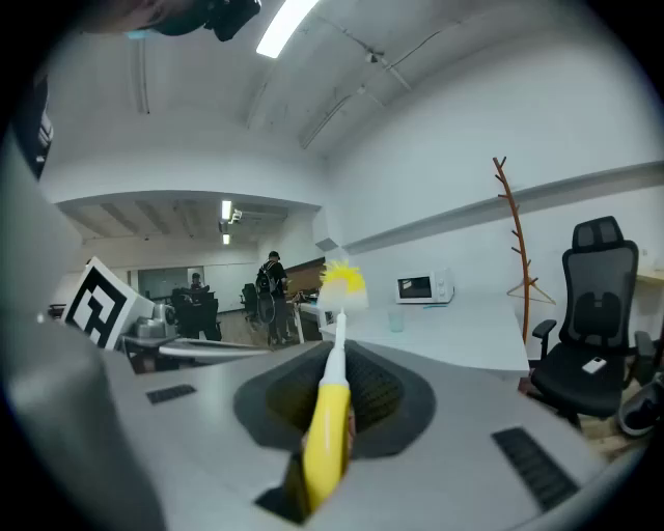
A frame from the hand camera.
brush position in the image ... (x=332, y=404)
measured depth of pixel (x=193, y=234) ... 14 feet.
